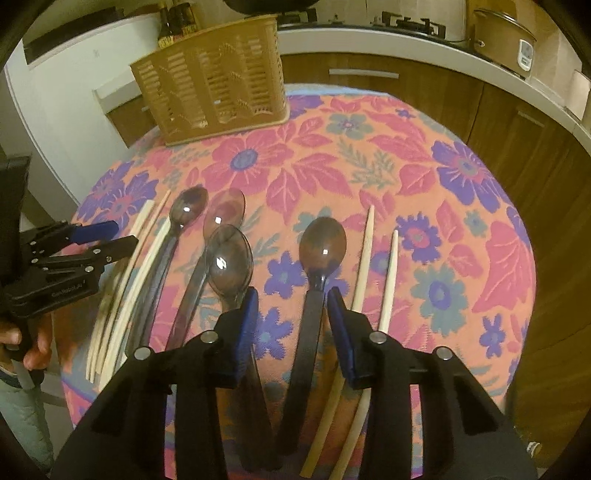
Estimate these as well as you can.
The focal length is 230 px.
Please report the distance between the lens and the dark spoon located at (323, 240). Round it.
The depth is 16 cm.

Does the gap between the lens and point (323, 219) exceed 30 cm? True or false?
false

The tan slotted basket located at (211, 78) to the dark spoon located at (323, 240), how far? Round it.
About 22 cm apart.

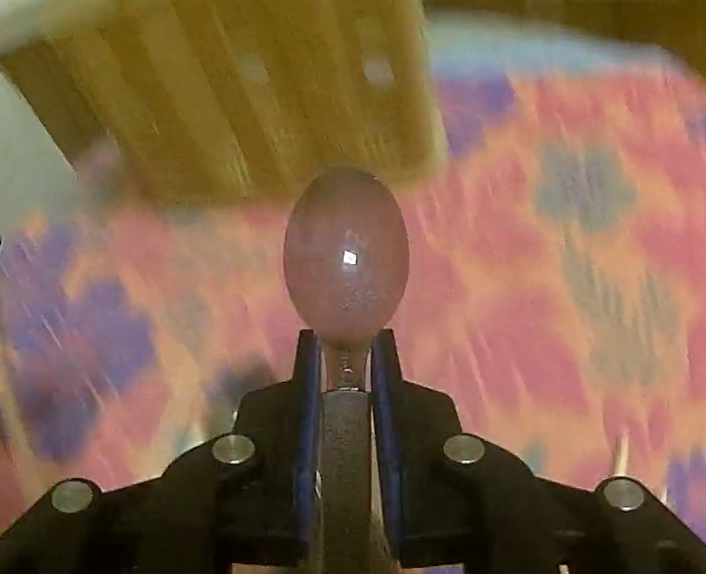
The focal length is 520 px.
Please report the distance between the lens and the basket located at (250, 73). Round it.
The depth is 22 cm.

Does the gap between the lens and point (143, 229) exceed 60 cm? True or false?
false

Point (143, 229) to the basket located at (250, 73), how far? Round it.
About 14 cm apart.

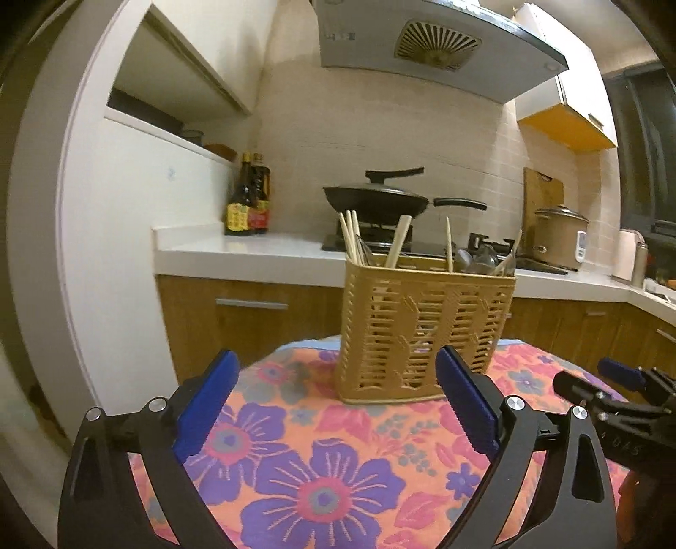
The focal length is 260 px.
Please report the distance between the lens and the desk located at (320, 464). Round it.
The depth is 17 cm.

Does the gap between the lens and point (311, 392) exceed 10 cm? True or false?
true

Point (454, 196) to the desk located at (320, 464), how far? Round it.
About 110 cm apart.

